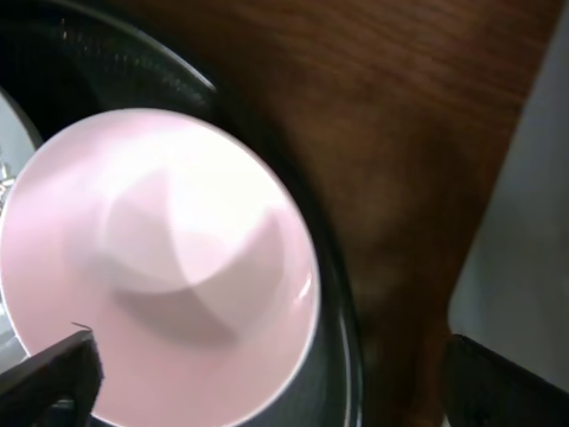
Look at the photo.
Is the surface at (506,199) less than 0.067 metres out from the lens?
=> no
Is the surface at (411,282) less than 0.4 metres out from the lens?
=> yes
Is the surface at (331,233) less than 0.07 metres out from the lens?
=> no
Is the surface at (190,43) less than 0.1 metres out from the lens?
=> no
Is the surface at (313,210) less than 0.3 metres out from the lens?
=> yes
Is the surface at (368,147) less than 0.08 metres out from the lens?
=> no
